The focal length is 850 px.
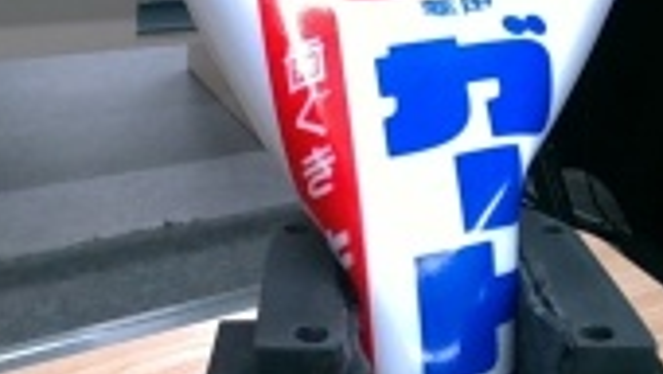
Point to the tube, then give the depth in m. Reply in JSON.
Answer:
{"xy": [454, 247], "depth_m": 0.088}

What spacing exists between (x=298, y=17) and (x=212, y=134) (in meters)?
1.783

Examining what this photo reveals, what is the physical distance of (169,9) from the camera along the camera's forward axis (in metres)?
1.415

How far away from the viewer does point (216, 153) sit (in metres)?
1.775

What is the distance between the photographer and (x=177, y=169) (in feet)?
5.584

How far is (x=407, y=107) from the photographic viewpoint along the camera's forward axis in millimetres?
88

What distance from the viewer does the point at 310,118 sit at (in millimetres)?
88

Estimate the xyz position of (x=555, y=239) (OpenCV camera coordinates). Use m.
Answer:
(0.026, 0.006, 0.097)

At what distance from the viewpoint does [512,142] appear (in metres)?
0.090

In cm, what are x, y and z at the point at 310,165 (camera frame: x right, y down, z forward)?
(-0.2, -0.2, 8.9)

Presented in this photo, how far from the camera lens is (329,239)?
90 mm

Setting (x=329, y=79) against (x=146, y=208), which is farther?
(x=146, y=208)

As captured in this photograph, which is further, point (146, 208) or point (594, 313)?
point (146, 208)

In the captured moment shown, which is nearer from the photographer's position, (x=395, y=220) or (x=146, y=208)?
(x=395, y=220)

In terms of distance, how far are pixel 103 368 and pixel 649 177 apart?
0.779m

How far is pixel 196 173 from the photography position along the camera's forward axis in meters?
1.702

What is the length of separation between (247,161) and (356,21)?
1.694m

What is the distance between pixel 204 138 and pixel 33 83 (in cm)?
43.3
